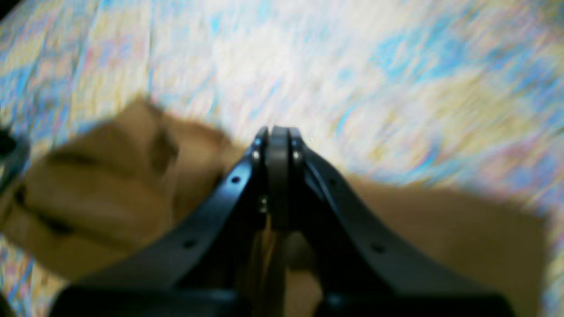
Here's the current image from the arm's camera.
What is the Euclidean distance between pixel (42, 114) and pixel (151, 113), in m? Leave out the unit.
0.206
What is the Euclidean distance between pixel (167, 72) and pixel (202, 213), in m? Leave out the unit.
0.288
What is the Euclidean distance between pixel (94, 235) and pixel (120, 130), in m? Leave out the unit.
0.081
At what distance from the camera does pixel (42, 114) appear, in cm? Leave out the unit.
28.7
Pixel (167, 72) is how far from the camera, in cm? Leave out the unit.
30.1
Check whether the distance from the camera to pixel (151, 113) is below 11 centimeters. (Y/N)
N.
